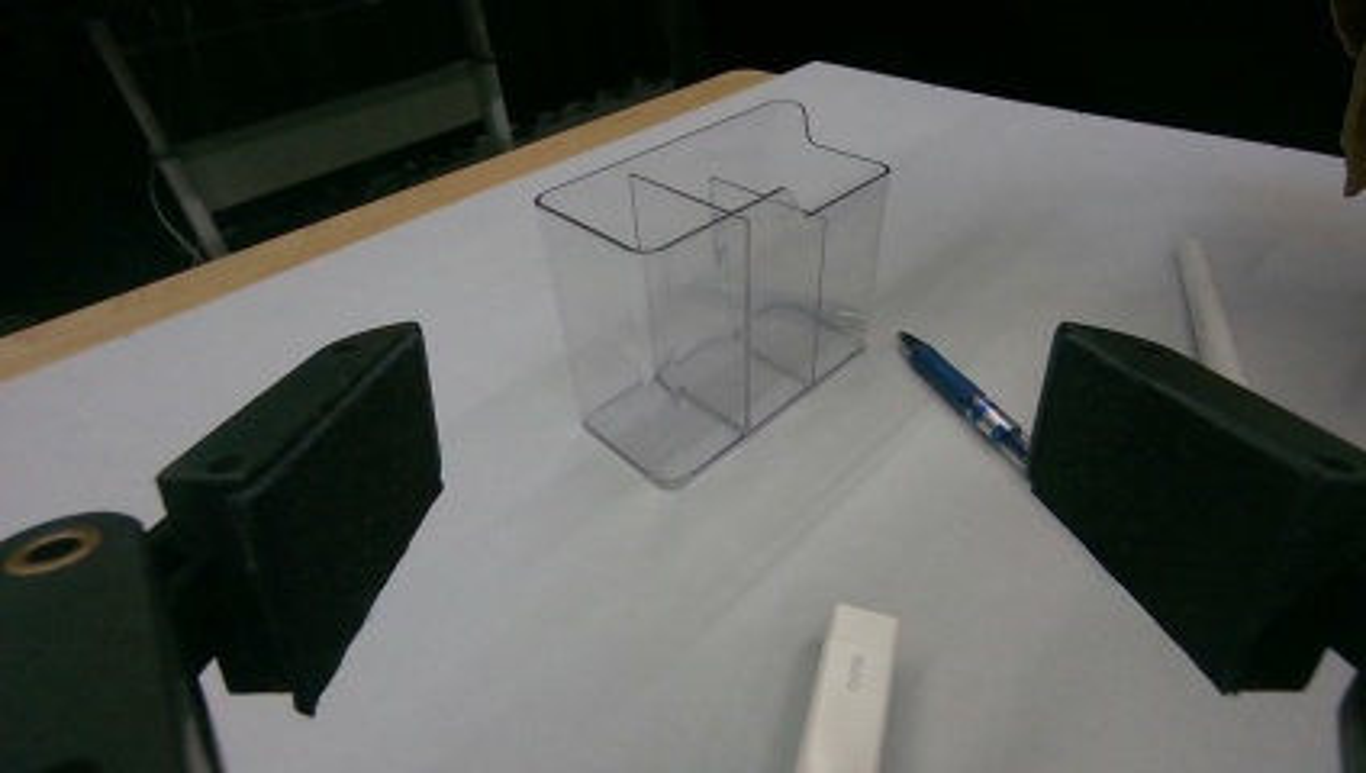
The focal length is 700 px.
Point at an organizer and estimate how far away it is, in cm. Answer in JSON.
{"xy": [713, 239], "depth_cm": 21.6}
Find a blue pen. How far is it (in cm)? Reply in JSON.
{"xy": [997, 426], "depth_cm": 26.7}
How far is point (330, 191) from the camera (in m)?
2.104
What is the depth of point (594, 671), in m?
0.214
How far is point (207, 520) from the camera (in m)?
0.062
